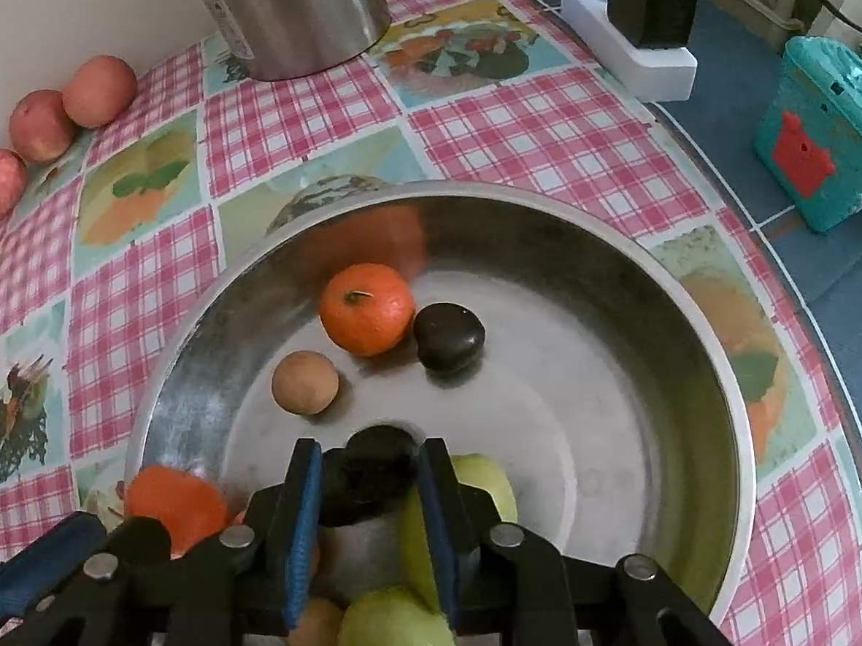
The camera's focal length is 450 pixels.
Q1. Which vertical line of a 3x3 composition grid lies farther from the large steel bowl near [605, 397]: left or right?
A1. Left.

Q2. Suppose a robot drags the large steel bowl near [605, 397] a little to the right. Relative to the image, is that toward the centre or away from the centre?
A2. Away from the centre.

